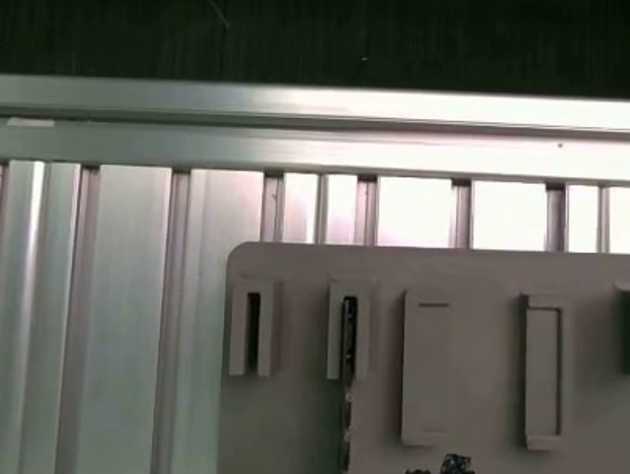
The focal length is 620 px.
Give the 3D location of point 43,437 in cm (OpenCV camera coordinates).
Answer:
(-11.1, 8.2, 26.7)

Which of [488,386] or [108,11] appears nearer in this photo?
[488,386]

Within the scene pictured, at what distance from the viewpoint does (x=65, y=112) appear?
0.271 meters

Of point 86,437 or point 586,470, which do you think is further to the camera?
point 86,437

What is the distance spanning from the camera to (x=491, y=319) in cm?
24.5

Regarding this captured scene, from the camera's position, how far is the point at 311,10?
1077 mm

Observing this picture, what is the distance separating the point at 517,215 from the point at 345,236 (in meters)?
0.072

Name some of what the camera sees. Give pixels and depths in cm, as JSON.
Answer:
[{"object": "ribbed metal table", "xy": [25, 344], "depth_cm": 26.8}]

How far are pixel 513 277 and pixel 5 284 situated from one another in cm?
20.9

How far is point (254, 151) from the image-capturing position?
0.865ft

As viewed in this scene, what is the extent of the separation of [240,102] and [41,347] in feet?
0.428

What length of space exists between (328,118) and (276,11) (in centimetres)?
89.5

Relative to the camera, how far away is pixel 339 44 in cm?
106.5

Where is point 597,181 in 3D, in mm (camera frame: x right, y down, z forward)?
(119, -23, 250)

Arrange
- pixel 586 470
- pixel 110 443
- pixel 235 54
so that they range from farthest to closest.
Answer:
pixel 235 54, pixel 110 443, pixel 586 470

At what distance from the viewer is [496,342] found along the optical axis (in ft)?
0.803

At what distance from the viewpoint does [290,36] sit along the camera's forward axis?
1.076 m

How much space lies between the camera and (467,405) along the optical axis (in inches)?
9.66
